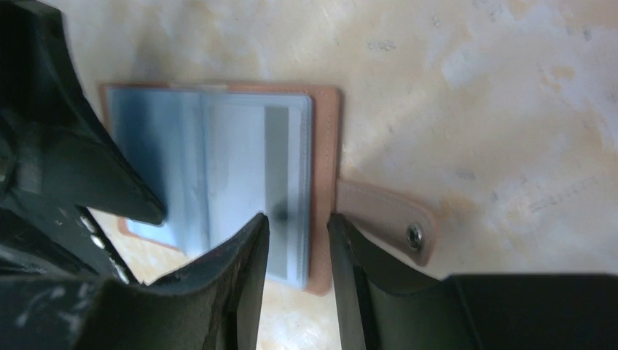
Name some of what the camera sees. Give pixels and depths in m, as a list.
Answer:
- grey-banded credit card (283, 181): 0.156 m

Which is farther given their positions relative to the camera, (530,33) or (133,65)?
(133,65)

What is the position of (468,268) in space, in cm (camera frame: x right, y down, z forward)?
(6.7, 3.8, 13.1)

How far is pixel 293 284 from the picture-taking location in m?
0.166

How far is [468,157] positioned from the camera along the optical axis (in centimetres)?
12.3

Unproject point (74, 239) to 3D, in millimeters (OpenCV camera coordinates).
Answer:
(-192, 51, 254)

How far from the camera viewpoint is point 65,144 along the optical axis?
0.164 metres

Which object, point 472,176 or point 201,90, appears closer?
point 472,176

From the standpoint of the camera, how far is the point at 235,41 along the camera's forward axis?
157 millimetres

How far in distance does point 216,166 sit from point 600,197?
16.4 cm

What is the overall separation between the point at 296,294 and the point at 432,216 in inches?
3.36

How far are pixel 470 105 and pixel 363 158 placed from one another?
0.047m

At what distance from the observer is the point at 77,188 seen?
177 mm

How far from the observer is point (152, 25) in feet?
0.581

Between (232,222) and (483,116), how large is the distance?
0.431 feet

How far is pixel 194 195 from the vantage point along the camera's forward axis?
0.182 meters

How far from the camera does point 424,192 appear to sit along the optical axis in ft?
0.435

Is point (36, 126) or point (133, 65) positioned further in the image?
point (133, 65)
